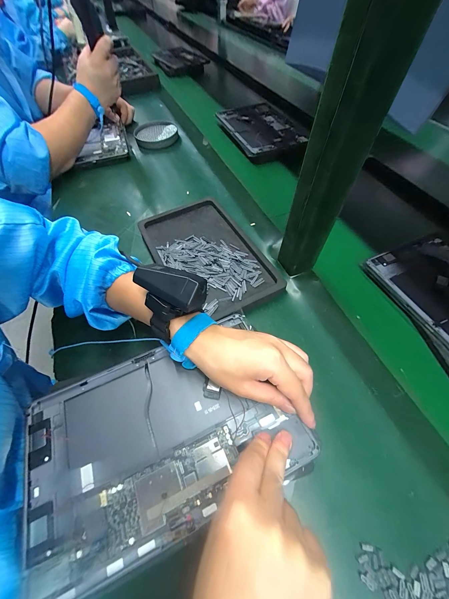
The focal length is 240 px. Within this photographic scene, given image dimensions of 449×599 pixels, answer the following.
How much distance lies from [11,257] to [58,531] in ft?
0.796

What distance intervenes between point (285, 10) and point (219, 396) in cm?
195.5

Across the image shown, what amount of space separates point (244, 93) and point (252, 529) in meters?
1.194

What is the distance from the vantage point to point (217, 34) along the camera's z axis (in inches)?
53.68

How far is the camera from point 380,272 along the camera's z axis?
0.365 metres

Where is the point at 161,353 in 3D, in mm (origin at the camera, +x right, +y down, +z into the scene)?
(-75, 64, 279)

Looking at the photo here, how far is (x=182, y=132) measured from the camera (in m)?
0.650

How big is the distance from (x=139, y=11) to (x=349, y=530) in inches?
105.36

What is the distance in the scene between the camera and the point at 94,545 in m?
0.190

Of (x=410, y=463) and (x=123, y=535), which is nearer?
(x=123, y=535)

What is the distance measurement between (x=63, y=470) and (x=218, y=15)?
7.097 ft

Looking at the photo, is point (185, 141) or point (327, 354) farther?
point (185, 141)

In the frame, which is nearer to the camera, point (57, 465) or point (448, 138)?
point (57, 465)

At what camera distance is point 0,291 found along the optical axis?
0.238 metres

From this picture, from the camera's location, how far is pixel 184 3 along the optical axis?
1504 mm

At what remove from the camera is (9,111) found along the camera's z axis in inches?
17.20

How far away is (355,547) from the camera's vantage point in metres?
0.210

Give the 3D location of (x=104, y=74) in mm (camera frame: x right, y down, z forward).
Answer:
(-267, -501, 524)

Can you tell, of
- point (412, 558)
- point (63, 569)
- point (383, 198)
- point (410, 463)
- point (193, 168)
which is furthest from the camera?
point (193, 168)

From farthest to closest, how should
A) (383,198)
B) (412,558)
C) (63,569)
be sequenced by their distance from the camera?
(383,198), (412,558), (63,569)

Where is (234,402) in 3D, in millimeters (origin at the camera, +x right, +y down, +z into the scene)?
(10, 108, 247)

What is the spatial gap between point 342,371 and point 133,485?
25.3cm

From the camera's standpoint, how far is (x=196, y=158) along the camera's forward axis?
0.566 meters
